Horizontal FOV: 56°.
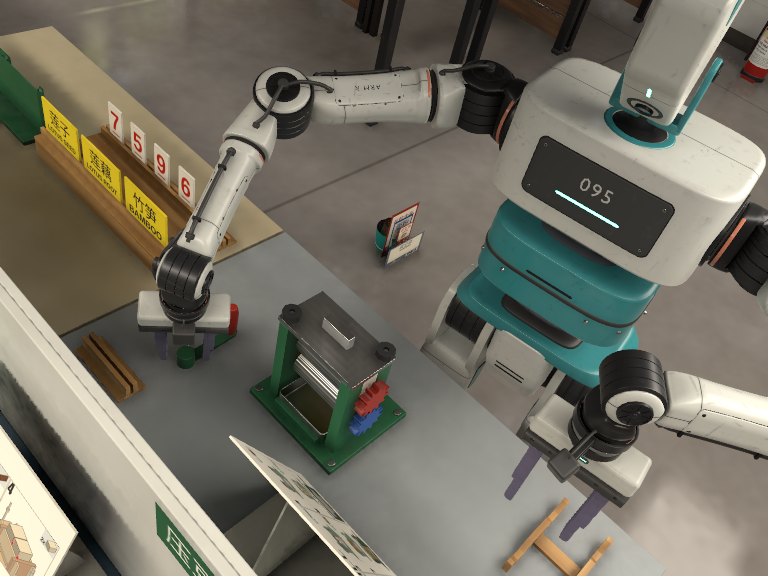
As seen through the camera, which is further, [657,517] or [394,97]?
[657,517]

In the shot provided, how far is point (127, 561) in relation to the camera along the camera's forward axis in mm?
889

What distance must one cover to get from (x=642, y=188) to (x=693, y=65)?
206mm

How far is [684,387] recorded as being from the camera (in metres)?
0.706

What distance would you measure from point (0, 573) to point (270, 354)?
558 mm

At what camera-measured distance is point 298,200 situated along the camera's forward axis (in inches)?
109.58

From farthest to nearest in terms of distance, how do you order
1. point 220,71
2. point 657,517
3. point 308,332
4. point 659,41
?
1. point 220,71
2. point 657,517
3. point 308,332
4. point 659,41

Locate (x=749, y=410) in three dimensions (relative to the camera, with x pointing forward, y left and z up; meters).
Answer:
(0.700, -0.358, -0.120)

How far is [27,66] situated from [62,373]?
1262mm

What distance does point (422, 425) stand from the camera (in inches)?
47.91

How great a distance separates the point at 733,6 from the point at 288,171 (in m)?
2.310

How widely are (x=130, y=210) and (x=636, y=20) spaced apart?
4350 mm

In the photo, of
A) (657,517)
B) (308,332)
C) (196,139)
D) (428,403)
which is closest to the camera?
(308,332)

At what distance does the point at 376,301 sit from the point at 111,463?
1778 millimetres

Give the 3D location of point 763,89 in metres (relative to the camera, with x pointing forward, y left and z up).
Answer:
(4.415, -2.342, 1.225)

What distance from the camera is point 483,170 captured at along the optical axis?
10.445 ft

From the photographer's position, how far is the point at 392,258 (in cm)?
260.2

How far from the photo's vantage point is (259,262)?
140.7cm

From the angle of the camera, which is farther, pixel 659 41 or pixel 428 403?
pixel 428 403

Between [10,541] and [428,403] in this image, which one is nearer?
[10,541]

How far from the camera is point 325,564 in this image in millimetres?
1015

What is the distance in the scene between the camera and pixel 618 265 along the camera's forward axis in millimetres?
1019

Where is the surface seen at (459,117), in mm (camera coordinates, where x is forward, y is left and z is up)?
(1116, -118, 266)
